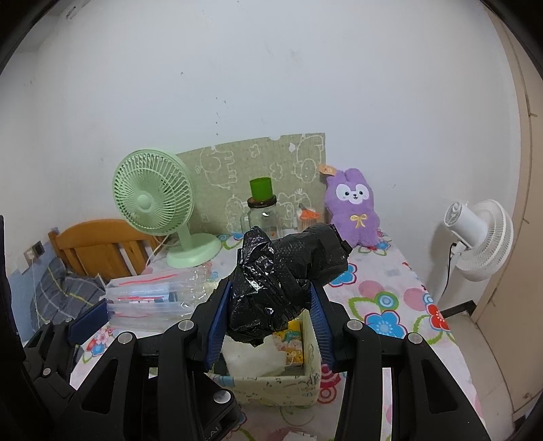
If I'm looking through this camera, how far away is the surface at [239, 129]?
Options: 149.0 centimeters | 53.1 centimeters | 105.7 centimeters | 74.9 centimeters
53.1 centimeters
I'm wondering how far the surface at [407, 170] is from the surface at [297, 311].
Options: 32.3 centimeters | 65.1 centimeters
65.1 centimeters
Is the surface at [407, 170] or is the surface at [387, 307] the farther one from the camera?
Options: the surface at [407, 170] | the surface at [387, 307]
the surface at [407, 170]
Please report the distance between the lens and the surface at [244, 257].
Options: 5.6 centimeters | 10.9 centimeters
10.9 centimeters
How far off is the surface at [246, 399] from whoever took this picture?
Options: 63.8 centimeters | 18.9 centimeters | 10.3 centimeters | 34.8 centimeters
18.9 centimeters
